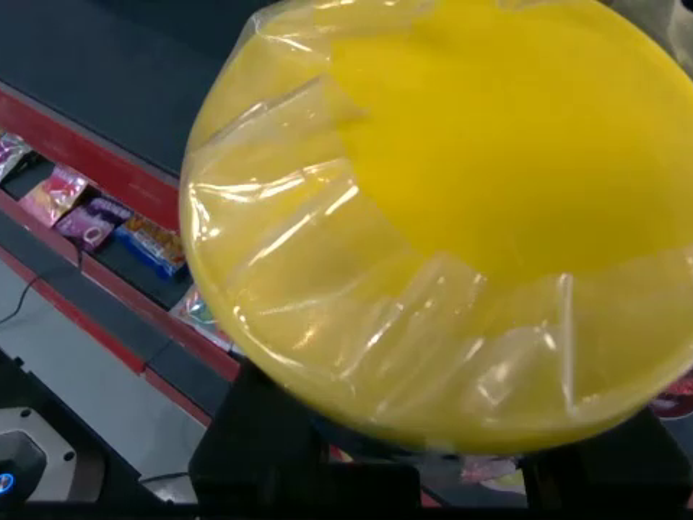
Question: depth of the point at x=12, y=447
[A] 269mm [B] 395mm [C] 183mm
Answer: B

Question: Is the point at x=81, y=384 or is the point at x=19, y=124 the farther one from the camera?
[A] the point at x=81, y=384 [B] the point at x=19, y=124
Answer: A

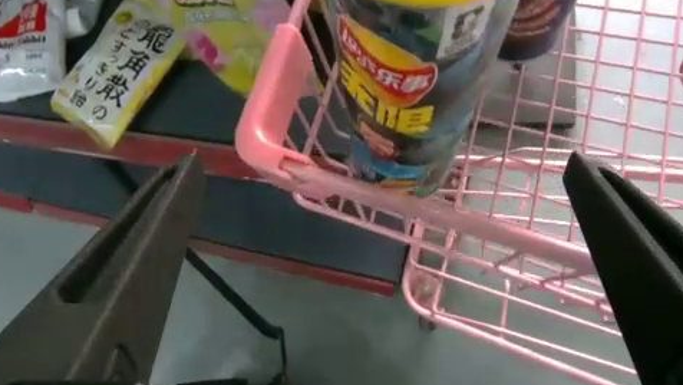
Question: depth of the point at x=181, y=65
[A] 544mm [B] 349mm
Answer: A

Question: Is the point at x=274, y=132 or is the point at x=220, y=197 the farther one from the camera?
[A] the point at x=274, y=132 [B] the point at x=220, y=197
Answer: B

